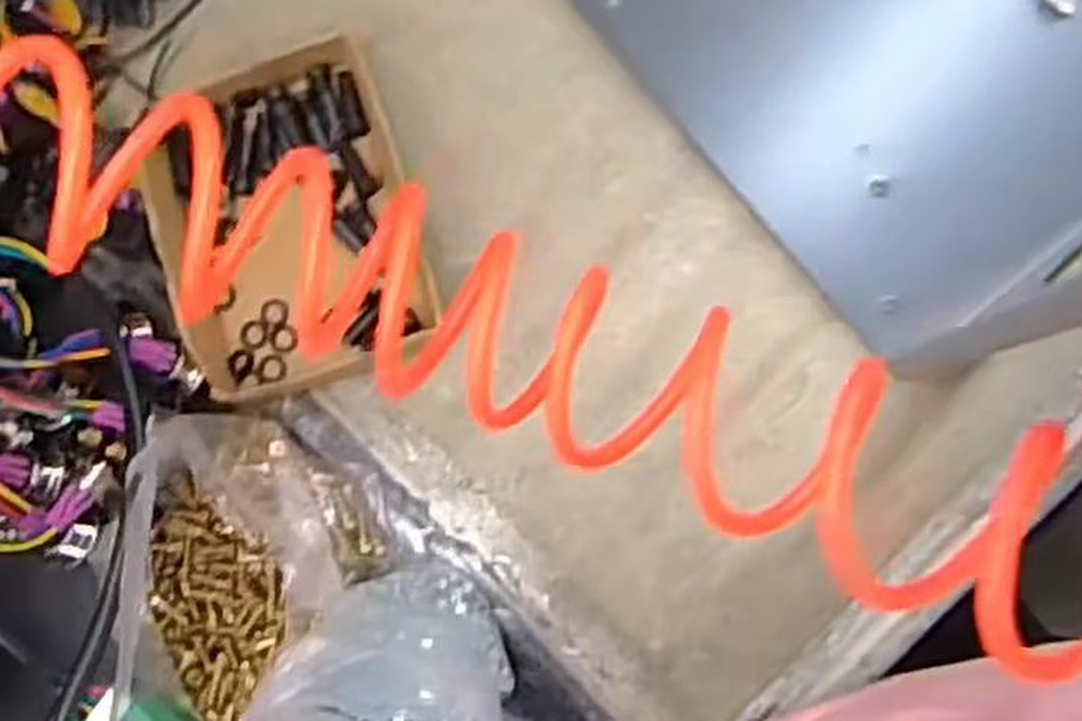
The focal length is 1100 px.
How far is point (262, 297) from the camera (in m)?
0.592
